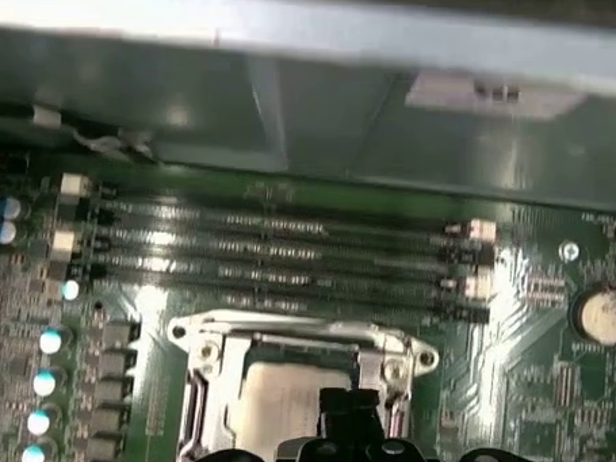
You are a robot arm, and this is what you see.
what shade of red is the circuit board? green
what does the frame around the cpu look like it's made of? shiny silver metal
From this vantage point, how far off is the cpu at (274, 396)? Give it in centimeters. 19.7
What distance is the spot at (305, 340) from the camera at? Give it in centimeters. 20.2
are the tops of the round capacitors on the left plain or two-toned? two-toned
what is distance between the spot at (191, 312) and the cpu at (274, 396)
Give it in centimeters. 4.4
